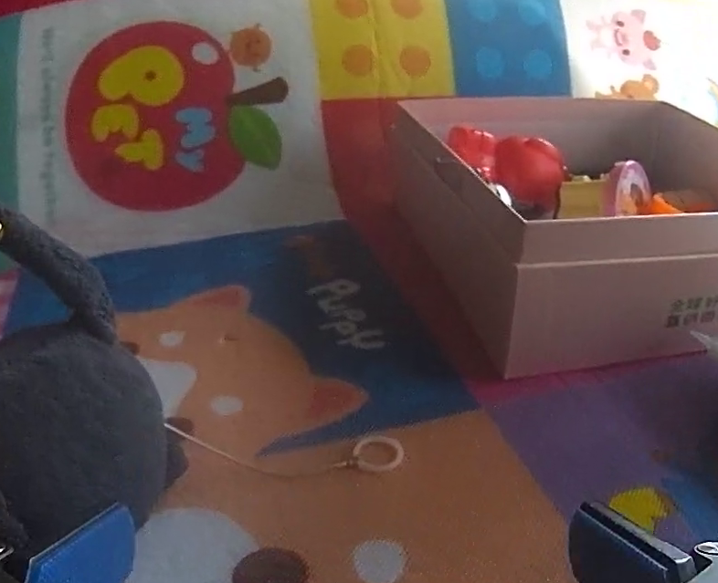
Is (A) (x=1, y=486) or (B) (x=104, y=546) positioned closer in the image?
(B) (x=104, y=546)

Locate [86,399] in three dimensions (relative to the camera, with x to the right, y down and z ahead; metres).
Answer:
(-0.072, 0.028, 0.170)

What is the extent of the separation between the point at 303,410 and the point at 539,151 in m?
0.222

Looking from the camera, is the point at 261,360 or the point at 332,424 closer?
the point at 332,424

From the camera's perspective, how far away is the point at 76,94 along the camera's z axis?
1.312 feet

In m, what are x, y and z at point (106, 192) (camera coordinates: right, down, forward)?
(-0.154, -0.062, 0.397)

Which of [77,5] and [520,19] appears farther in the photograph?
[520,19]

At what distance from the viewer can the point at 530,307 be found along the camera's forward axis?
9.95 inches

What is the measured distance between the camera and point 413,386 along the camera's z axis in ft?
0.881

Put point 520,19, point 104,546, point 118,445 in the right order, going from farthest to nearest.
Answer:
1. point 520,19
2. point 118,445
3. point 104,546

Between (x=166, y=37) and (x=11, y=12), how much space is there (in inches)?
4.74

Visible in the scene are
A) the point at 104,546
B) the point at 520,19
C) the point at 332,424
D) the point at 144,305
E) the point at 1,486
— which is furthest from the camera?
the point at 520,19

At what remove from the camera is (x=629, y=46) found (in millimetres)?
507

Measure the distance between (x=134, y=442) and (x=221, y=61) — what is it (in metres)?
0.313

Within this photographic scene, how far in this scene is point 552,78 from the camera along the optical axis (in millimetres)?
490

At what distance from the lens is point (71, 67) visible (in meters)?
0.402

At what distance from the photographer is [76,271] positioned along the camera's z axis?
188 millimetres

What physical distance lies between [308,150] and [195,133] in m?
0.074

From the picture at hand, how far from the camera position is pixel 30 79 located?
1.293 feet

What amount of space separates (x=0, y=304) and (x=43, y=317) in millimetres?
36

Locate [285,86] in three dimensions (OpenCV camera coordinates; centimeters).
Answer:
(-4.8, -13.6, 43.6)

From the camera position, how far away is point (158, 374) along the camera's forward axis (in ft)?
0.912

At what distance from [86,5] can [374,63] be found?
203 mm
